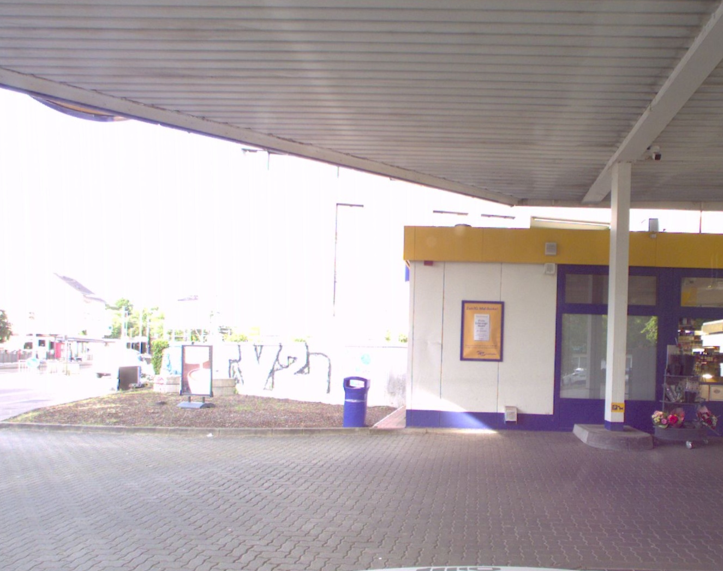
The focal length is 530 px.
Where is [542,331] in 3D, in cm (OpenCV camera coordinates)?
(319, 77, 889)

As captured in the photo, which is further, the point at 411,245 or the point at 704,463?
the point at 411,245

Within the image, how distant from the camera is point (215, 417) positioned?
1127 centimetres

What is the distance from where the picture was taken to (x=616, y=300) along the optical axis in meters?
7.85

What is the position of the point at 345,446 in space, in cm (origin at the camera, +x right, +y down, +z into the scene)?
(-22, 247, 814)

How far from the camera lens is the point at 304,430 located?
9.50 meters

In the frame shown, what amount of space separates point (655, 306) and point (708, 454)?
282cm

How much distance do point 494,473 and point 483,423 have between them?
2.94 m

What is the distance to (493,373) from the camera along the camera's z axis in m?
8.98

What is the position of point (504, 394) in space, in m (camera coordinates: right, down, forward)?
(2.54, 1.87, 8.89)

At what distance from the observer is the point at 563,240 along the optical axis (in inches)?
353

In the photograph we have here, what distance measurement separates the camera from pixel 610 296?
805cm

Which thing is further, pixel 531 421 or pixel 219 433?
pixel 219 433

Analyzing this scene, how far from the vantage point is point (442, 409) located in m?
9.05

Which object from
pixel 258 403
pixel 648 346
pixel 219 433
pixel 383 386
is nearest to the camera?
pixel 648 346

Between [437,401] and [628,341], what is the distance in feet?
11.6

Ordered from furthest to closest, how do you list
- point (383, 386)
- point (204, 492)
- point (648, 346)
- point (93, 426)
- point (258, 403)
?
point (258, 403)
point (383, 386)
point (93, 426)
point (648, 346)
point (204, 492)

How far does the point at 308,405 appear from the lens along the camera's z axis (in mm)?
15334

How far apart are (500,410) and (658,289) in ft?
11.4

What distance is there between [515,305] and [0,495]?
296 inches

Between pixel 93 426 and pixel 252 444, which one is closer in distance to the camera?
pixel 252 444

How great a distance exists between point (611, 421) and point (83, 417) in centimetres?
1087

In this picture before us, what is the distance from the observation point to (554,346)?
349 inches
